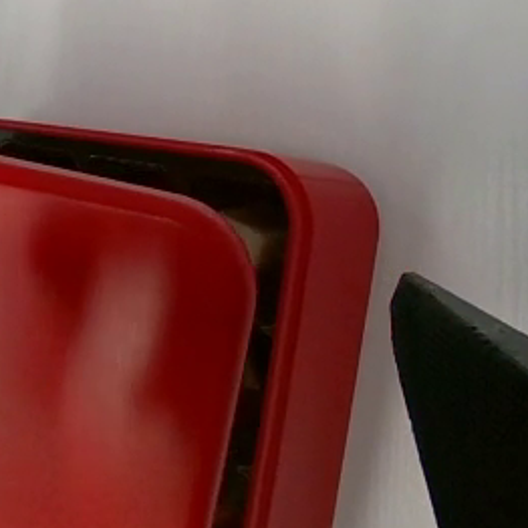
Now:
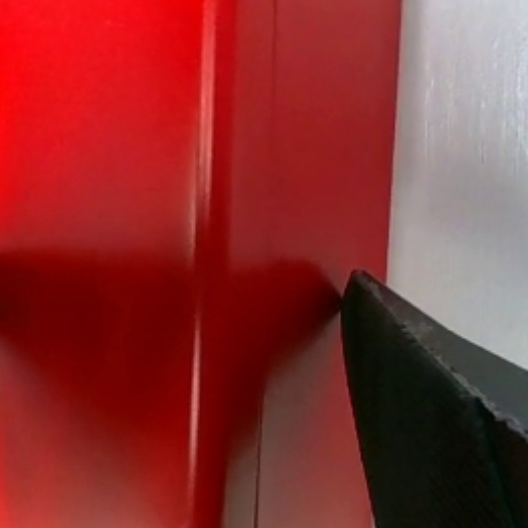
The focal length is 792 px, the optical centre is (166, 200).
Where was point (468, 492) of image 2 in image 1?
on the gripper
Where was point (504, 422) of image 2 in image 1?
on the gripper
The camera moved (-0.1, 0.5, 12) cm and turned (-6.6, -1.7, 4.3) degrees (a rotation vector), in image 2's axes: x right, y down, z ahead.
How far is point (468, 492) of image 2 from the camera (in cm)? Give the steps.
In image 1: it moves with the camera, so can't triangulate
Depth ≈ 8.9 cm
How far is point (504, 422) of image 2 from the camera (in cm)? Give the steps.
In image 1: it moves with the camera, so can't triangulate
Depth ≈ 8.1 cm
